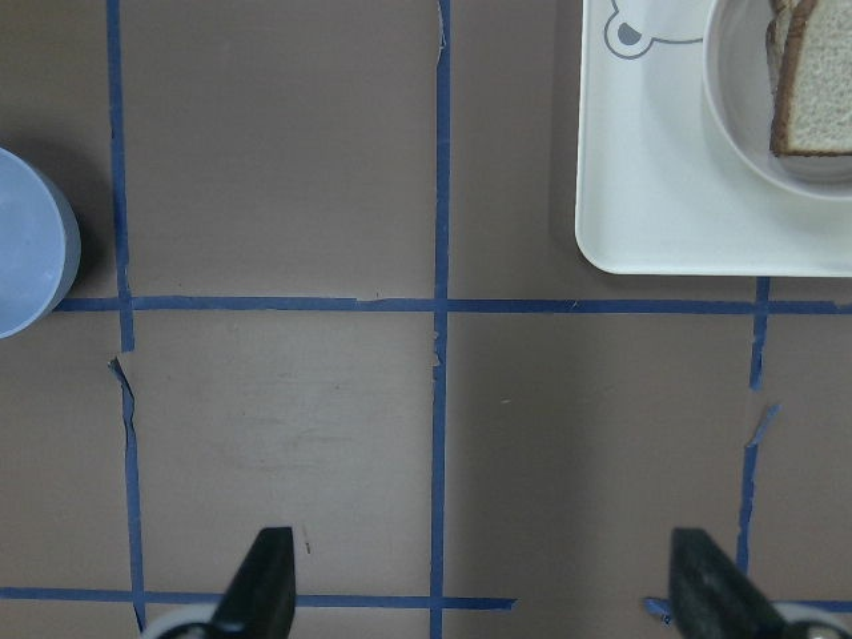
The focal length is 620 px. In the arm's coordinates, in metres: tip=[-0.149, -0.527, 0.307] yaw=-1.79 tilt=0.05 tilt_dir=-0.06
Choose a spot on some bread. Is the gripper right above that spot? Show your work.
Bread: pixel (812, 123)
Spot straight below the gripper: (452, 370)
Offset right in the image ≈ 0.245 m
Offset up in the image ≈ 0.169 m
Image right, in the arm's axes = (cos(yaw), sin(yaw)) = (cos(-1.79), sin(-1.79)) = (-0.217, -0.976)
Image up, in the arm's axes = (-sin(yaw), cos(yaw)) = (0.976, -0.217)
Move = offset right × image right + offset up × image up = 0.245 × (-0.217, -0.976) + 0.169 × (0.976, -0.217) = (0.112, -0.276) m
Goal = tip + move = (-0.149, -0.527) + (0.112, -0.276) = (-0.037, -0.803) m
Length of the move = √(0.112² + (-0.276)²) = 0.298 m
Lined up (within 0.02 m)? 0.298 ≥ 0.02, so no
